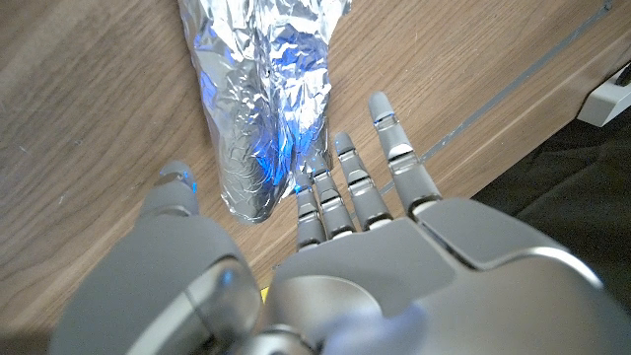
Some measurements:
viewer distance to the spot at pixel (318, 78):
188 millimetres
the spot at pixel (111, 166) camera depth:
182 millimetres
camera proximity the foil at (261, 90) vs the spot at pixel (502, 139):
the foil at (261, 90)
depth of the spot at pixel (206, 86):
146 millimetres
the spot at pixel (148, 62) distance from viewpoint:
153 millimetres
viewer distance to the spot at pixel (398, 44):
221 millimetres
the spot at pixel (367, 43) camera depth:
208 millimetres
